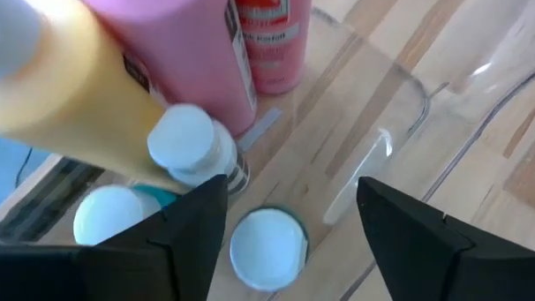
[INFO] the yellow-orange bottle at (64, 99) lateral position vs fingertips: left: 7.0 centimetres
